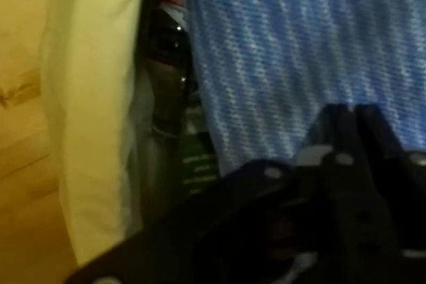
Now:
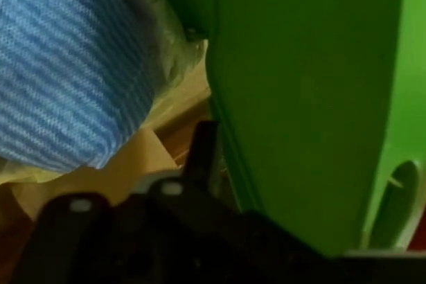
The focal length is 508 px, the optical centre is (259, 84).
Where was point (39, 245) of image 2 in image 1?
on the gripper
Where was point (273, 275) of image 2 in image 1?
on the gripper
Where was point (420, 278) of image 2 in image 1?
on the gripper
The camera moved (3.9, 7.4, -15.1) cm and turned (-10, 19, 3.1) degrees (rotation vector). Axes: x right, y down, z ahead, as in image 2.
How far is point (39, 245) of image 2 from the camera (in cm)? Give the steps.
In image 1: it moves with the camera, so can't triangulate
Estimated depth ~ 9.5 cm
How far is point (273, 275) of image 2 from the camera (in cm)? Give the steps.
In image 1: it moves with the camera, so can't triangulate
Estimated depth ~ 8.2 cm
